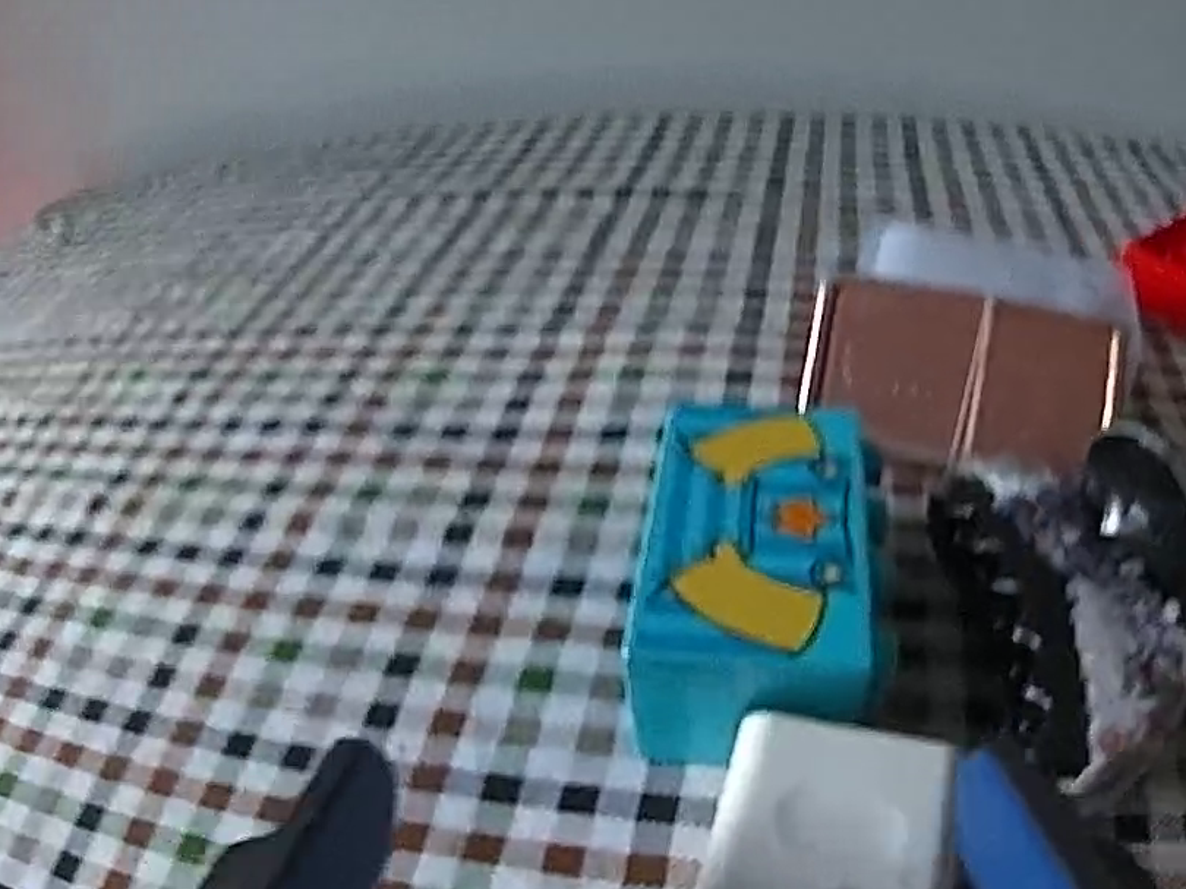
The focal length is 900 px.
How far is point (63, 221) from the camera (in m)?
0.367
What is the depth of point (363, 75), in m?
0.386
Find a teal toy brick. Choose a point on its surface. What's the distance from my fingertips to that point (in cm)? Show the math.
Where the fingertips would meet: pixel (677, 741), depth ≈ 13.1 cm
Teal toy brick: pixel (757, 592), depth ≈ 13.6 cm
Forward = object depth - fingertip depth = 13.6 - 13.1 = 0.5 cm
Right of the fingertips ≈ 1.2 cm
Down from the fingertips ≈ -2.2 cm
Distance = sqrt(forward^2 + right^2 + down^2) = sqrt(0.5^2 + 1.2^2 + (-2.2)^2) = 2.6 cm
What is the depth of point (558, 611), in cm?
17.2
